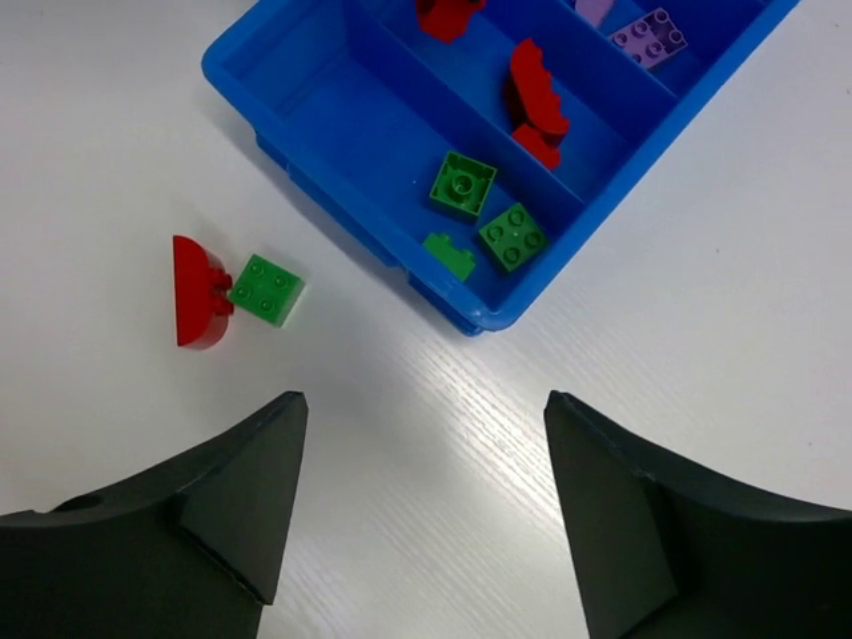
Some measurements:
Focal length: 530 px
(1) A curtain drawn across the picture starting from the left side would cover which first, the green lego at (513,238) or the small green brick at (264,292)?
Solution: The small green brick
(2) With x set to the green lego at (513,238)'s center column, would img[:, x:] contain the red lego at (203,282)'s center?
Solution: No
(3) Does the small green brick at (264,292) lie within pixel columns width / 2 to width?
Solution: No
